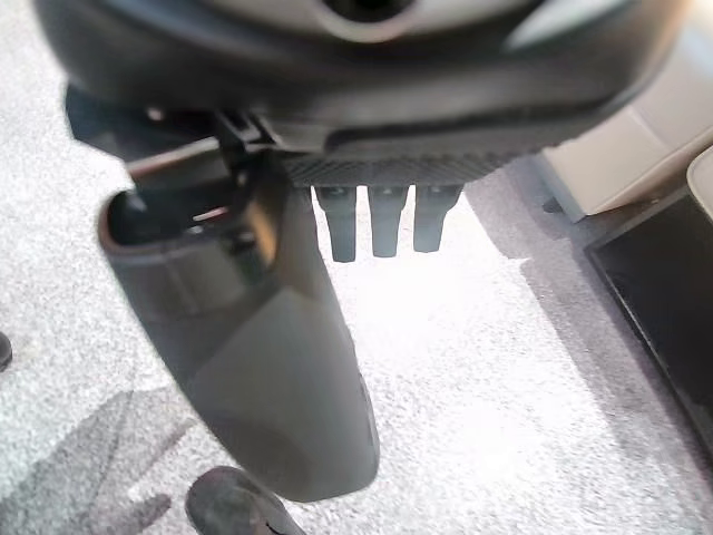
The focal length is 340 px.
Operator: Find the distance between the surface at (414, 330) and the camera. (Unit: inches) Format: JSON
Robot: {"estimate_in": 19.9}
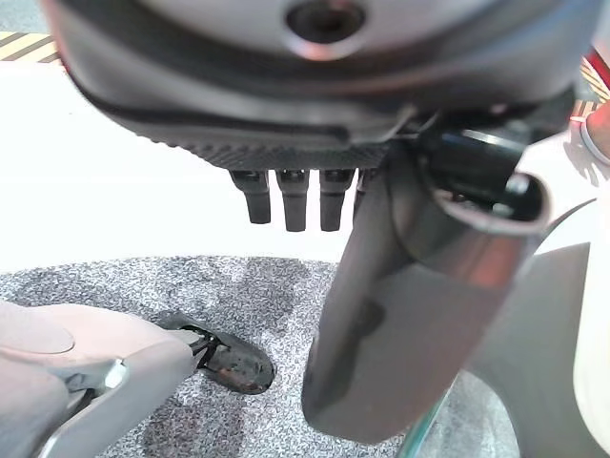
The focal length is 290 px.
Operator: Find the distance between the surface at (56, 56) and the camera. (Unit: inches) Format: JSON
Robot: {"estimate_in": 20.8}
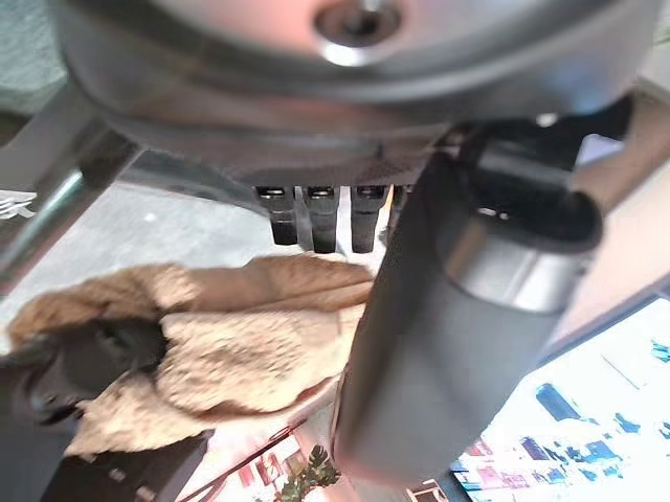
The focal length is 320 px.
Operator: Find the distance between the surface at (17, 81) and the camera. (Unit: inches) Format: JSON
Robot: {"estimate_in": 7.9}
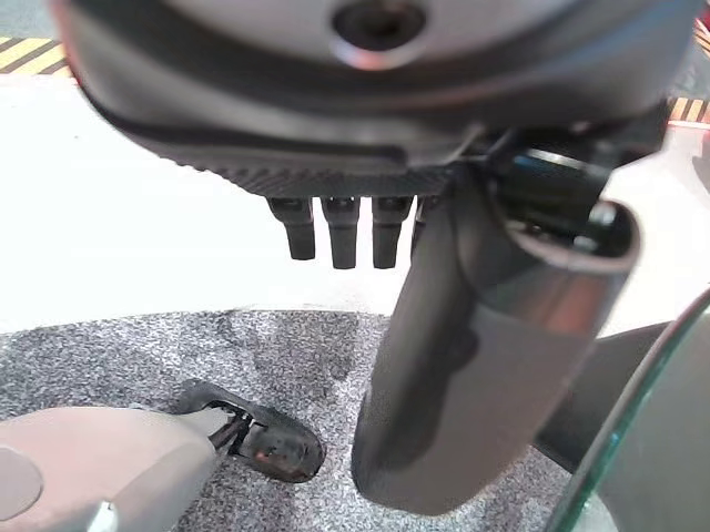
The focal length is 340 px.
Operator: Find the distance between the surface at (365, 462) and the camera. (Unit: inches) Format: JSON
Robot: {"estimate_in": 3.5}
